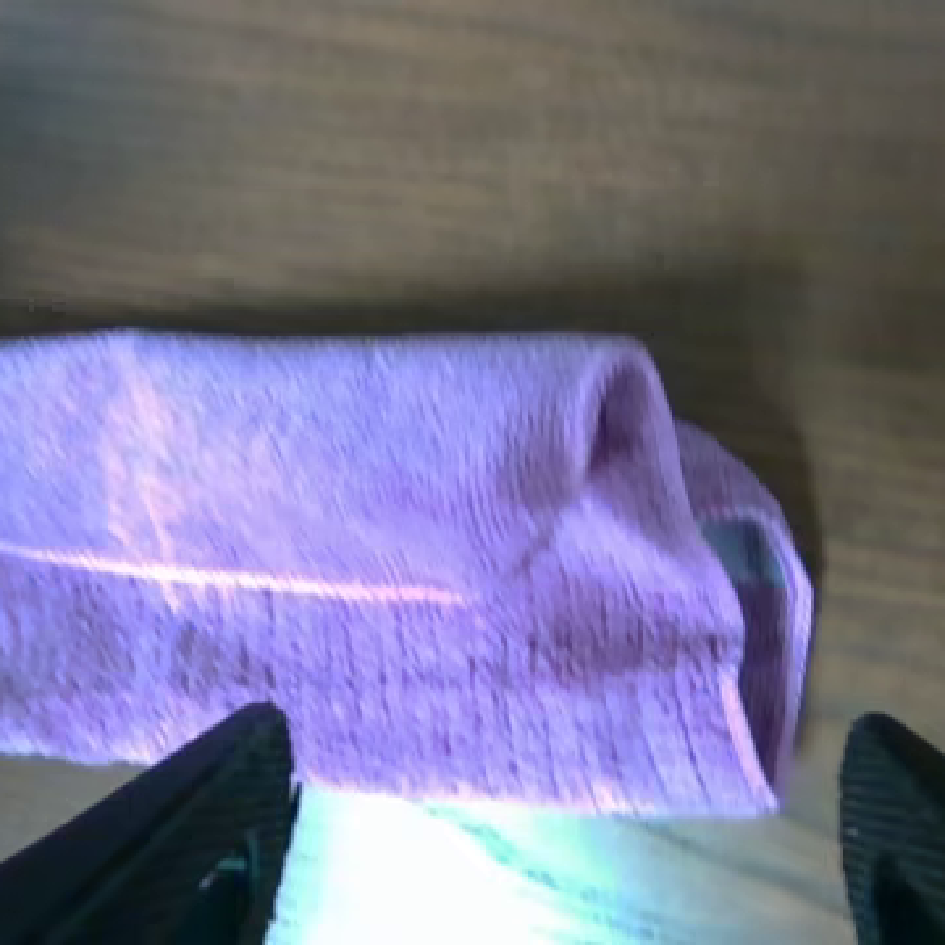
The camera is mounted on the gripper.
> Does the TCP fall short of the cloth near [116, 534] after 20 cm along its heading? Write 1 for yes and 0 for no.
0
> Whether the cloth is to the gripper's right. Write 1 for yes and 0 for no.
0
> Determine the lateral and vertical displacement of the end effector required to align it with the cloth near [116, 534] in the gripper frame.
10.8 cm left, 2.8 cm down
